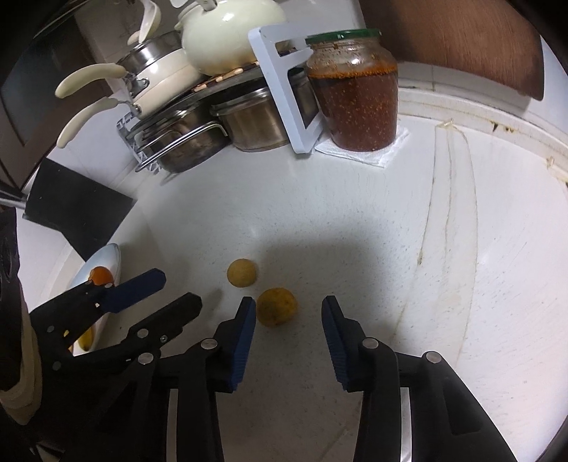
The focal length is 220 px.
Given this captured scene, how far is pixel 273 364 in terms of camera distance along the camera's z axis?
0.132 meters

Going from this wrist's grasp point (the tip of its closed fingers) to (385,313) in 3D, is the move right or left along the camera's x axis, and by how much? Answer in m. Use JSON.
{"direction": "right", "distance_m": 0.064}

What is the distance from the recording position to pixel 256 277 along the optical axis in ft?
0.583

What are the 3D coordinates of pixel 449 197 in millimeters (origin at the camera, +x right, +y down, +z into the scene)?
(153, -44, 161)

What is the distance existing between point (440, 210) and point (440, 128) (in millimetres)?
175

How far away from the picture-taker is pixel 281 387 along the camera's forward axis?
0.120m

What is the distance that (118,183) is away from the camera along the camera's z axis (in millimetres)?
401

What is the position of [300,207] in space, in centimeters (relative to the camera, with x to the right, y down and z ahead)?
(1.3, -3.6, 21.1)

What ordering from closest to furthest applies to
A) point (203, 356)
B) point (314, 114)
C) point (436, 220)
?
1. point (203, 356)
2. point (436, 220)
3. point (314, 114)

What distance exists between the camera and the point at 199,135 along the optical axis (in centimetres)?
32.2

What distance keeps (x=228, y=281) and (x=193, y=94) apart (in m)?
0.240

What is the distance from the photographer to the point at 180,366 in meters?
0.064

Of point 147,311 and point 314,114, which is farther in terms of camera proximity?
point 314,114

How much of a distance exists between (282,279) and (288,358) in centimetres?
6.2

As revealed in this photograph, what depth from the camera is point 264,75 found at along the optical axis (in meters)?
0.164

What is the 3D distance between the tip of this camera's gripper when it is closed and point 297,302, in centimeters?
2.6

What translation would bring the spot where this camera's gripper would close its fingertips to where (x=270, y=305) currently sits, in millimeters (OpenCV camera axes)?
(-12, 3, 8)

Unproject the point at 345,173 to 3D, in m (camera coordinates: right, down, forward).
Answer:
(0.063, -0.076, 0.221)

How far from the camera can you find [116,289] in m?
0.120

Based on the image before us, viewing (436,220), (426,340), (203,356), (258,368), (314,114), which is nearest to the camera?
(203,356)

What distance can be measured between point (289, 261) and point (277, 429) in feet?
0.424

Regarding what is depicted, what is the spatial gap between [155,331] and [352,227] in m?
0.162

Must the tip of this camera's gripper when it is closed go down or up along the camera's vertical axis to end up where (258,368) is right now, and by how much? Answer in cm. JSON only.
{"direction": "down", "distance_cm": 4.9}

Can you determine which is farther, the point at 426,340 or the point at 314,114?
the point at 314,114

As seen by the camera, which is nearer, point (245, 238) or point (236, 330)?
point (236, 330)

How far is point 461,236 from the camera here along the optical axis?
0.137 m

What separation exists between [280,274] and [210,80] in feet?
0.869
